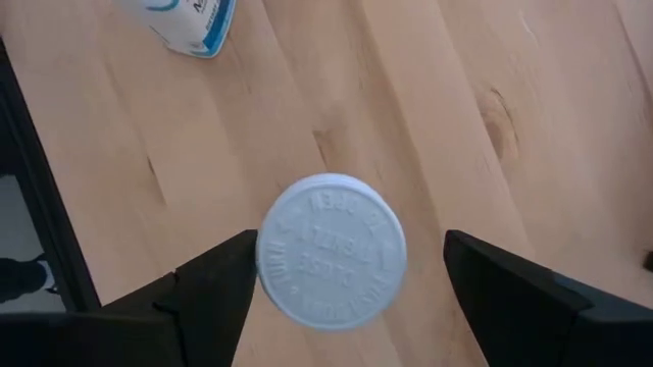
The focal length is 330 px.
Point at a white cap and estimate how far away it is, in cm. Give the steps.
Location: (332, 241)
Endpoints: (277, 200), (385, 307)
Span in pixels = √((385 - 277)² + (307 - 200)²) = 152 px
Physical span ≈ 4.2 cm
Depth = focal length · physical span / span in pixels = 330 · 4.2 / 152 = 9.1 cm
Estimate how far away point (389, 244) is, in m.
0.090
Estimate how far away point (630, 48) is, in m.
0.182
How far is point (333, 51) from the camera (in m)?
0.186
